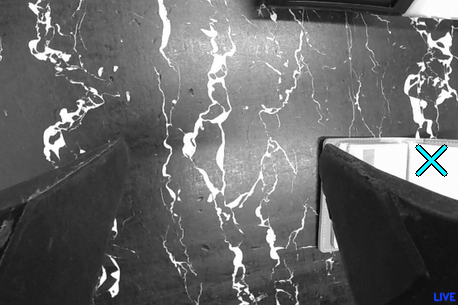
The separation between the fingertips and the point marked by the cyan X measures 23.8 centimetres.
